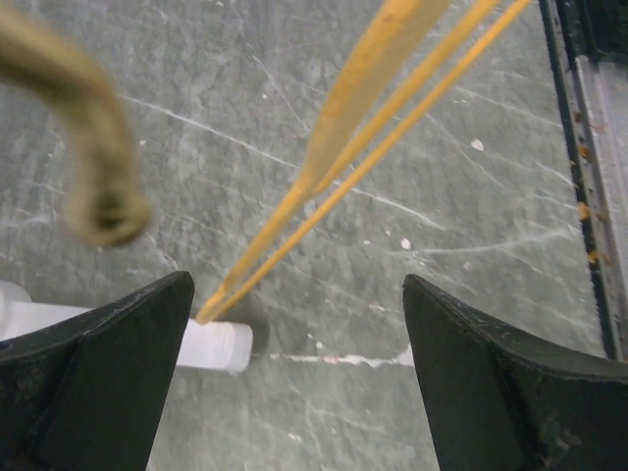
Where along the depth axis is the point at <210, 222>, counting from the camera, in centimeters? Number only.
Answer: 29.1
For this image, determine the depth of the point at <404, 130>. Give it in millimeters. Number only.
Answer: 314
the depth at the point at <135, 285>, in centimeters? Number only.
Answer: 27.6
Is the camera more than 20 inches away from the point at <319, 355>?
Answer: no
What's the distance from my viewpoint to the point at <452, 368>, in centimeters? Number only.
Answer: 10.3
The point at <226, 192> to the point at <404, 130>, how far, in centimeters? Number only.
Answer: 15.3
